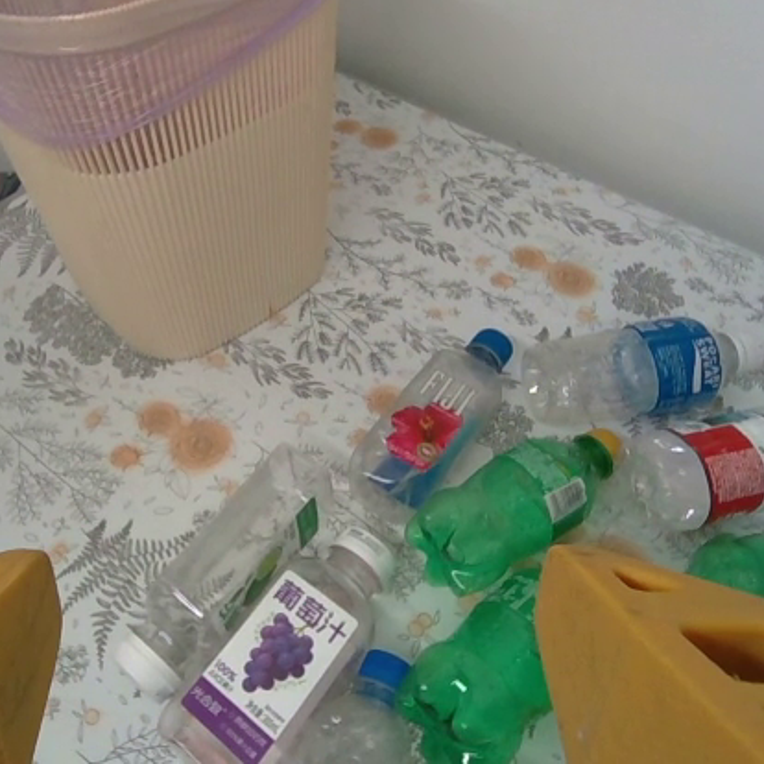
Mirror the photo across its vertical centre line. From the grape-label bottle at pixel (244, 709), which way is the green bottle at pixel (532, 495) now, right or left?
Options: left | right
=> left
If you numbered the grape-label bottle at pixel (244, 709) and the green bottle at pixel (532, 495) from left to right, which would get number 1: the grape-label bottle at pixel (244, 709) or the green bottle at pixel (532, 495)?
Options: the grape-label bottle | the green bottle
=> the grape-label bottle
